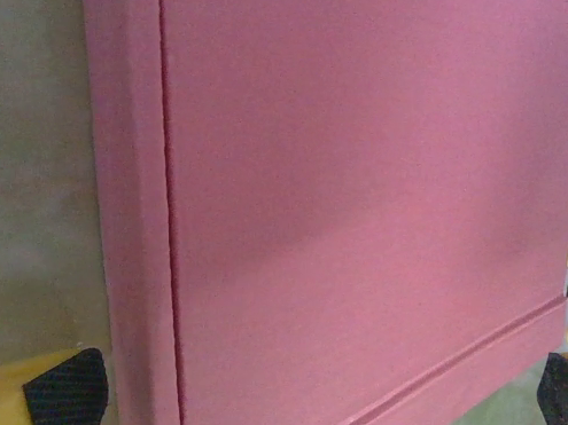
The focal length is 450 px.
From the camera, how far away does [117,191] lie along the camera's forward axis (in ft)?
0.30

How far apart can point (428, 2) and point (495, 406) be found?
251mm

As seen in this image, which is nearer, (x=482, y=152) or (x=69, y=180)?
(x=69, y=180)

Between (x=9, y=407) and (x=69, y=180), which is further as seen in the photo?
(x=69, y=180)

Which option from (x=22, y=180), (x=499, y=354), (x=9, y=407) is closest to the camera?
(x=9, y=407)

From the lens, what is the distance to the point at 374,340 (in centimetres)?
12.7

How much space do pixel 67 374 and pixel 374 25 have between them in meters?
0.10

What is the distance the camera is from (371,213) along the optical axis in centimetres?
11.6

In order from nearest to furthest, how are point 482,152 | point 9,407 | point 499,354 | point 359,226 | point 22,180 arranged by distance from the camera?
point 9,407 → point 22,180 → point 359,226 → point 482,152 → point 499,354

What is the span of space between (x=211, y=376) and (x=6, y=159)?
59mm

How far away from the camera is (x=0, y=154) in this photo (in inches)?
3.46

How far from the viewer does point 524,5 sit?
13.7cm

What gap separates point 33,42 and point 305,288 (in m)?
0.07

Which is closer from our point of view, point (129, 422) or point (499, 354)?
point (129, 422)

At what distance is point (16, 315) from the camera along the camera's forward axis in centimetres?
9.6

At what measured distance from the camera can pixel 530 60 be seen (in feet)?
0.47

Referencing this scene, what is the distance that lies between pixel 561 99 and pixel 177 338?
0.16 metres

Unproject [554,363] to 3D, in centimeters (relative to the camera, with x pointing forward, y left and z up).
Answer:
(8.4, -5.3, -3.0)

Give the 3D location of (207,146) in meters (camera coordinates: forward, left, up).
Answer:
(0.087, 0.015, 0.013)

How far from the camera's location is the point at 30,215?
0.09 m

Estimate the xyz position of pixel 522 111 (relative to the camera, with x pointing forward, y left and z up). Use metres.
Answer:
(0.149, -0.082, 0.035)

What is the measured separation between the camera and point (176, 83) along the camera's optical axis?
8.2 cm

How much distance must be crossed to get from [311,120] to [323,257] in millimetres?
33
